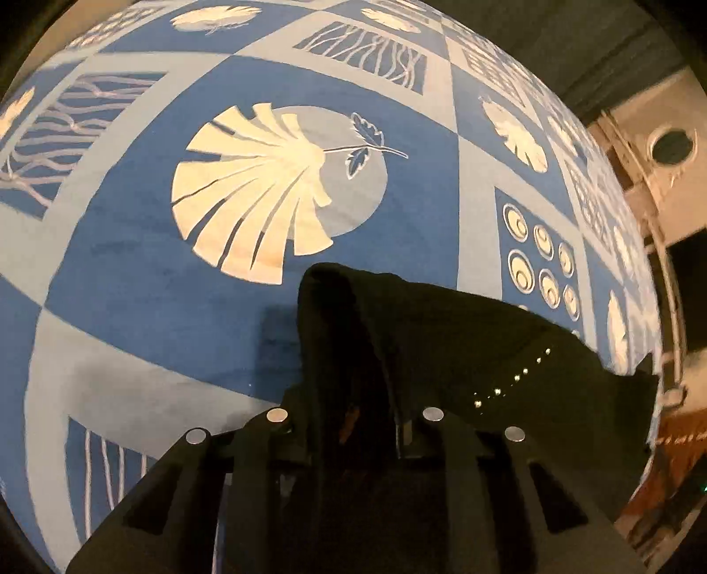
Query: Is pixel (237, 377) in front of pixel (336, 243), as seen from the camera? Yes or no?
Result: yes
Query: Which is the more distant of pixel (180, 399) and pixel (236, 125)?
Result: pixel (236, 125)
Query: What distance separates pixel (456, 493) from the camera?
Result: approximately 45mm
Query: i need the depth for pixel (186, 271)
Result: approximately 109mm
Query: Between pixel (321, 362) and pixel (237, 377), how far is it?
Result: approximately 43mm
